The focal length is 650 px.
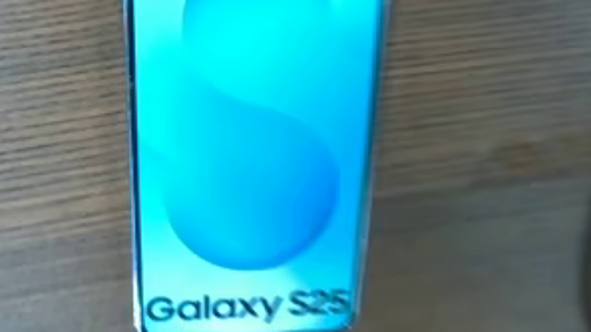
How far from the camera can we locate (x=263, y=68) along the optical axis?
17.6cm

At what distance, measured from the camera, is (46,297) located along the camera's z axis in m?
0.20

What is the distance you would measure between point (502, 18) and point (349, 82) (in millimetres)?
52

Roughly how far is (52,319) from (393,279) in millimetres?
110

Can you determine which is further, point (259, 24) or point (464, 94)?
point (464, 94)

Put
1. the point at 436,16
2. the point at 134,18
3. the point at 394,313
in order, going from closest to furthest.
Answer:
1. the point at 134,18
2. the point at 436,16
3. the point at 394,313

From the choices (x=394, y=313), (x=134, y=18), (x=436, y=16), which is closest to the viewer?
(x=134, y=18)

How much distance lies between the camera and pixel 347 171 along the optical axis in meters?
0.19

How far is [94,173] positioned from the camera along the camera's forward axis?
187 mm

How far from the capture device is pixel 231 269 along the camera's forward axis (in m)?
0.20

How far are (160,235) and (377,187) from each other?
0.225 feet

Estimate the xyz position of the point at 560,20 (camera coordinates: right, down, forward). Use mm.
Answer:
(80, -44, 196)

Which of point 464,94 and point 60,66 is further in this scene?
point 464,94

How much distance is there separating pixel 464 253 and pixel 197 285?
0.09 metres

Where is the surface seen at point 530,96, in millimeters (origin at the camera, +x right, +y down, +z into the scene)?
(73, -22, 202)

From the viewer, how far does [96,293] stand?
0.658 ft

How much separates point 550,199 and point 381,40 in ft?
0.28

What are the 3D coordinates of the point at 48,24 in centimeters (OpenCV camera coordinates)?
(-6.6, -3.8, 17.1)

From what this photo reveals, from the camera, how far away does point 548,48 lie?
0.649 feet

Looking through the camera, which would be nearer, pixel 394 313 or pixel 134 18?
pixel 134 18

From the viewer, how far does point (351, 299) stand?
0.21 meters

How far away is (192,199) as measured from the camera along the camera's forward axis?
0.19m
